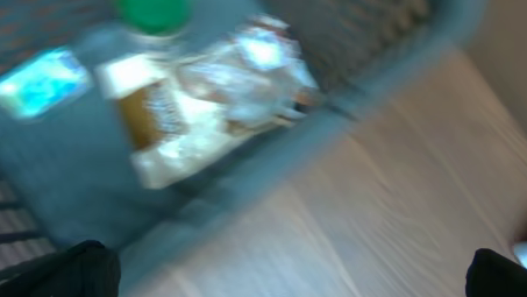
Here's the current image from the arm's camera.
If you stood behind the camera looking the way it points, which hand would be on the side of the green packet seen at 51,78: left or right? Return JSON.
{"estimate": "left"}

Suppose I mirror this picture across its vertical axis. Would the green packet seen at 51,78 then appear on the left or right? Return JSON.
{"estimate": "right"}

